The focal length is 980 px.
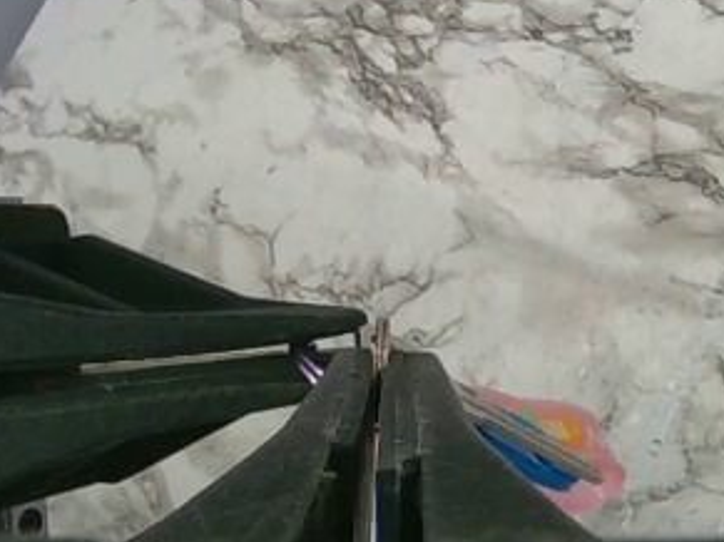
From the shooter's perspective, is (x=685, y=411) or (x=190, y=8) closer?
(x=685, y=411)

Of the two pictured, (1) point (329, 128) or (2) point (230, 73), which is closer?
(1) point (329, 128)

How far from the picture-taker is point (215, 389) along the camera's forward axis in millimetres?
162

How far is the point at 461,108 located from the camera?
17.43 inches

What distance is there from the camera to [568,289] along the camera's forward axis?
38.3cm

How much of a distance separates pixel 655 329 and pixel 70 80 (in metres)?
0.419

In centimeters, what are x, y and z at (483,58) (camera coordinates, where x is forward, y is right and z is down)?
(44.4, 5.6, -9.8)

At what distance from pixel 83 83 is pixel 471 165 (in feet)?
0.976

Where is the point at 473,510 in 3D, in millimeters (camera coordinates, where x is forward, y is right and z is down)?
(86, 10, 21)

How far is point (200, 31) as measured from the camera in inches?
22.35

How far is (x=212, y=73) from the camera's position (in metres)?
0.549

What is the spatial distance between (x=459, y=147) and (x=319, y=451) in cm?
34.6

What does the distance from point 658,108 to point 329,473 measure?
326 millimetres

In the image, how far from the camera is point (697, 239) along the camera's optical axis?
14.13 inches

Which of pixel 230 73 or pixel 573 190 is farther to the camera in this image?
pixel 230 73

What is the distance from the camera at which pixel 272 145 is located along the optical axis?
0.503 meters

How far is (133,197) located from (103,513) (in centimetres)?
17.1

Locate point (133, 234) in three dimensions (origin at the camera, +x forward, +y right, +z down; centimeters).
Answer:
(54.0, -12.3, -2.0)

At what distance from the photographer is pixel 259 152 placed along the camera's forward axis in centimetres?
50.6

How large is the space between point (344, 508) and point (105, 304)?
0.310 feet

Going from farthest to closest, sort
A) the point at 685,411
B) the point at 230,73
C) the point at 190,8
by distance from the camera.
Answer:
1. the point at 190,8
2. the point at 230,73
3. the point at 685,411

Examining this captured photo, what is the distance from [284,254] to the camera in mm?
473

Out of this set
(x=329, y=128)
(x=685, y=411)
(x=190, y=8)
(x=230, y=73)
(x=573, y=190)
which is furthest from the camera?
(x=190, y=8)
